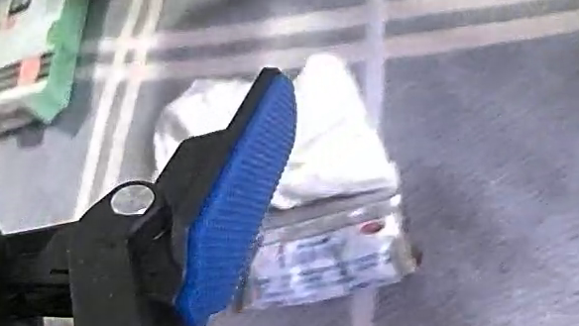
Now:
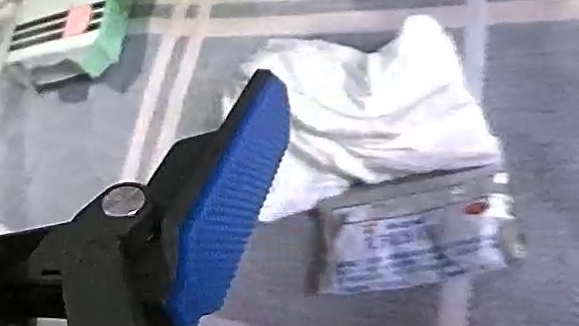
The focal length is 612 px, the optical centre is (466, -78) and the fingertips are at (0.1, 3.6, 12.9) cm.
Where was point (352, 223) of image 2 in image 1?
[267, 245]
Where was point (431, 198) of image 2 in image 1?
[334, 220]
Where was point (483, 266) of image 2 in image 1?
[380, 280]
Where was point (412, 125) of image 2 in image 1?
[319, 153]
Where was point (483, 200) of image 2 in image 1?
[378, 220]
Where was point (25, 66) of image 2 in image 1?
out of view
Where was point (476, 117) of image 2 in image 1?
[375, 144]
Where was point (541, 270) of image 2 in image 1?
[437, 283]
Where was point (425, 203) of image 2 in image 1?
[329, 224]
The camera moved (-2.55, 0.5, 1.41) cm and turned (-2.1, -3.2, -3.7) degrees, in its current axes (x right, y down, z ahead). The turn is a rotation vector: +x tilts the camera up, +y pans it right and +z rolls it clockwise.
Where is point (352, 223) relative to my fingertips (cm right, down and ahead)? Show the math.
In image 1: (267, 245)
Lens distortion: too large to triangulate
Estimated depth ≈ 15.0 cm
Right of the camera ≈ -3.1 cm
Down from the camera ≈ 8.2 cm
From the fingertips = (right, down, depth) − fingertips = (-3.1, 8.2, 15.0) − (0.1, 3.6, 12.9) = (-3.2, 4.6, 2.1) cm
Between the fingers? no
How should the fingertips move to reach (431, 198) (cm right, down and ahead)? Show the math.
In image 1: (334, 220)
Lens distortion: too large to triangulate
Estimated depth ≈ 15.3 cm
Right of the camera ≈ -0.9 cm
Down from the camera ≈ 7.5 cm
From the fingertips = (right, down, depth) − fingertips = (-0.9, 7.5, 15.3) − (0.1, 3.6, 12.9) = (-1.0, 3.9, 2.4) cm
Between the fingers? no
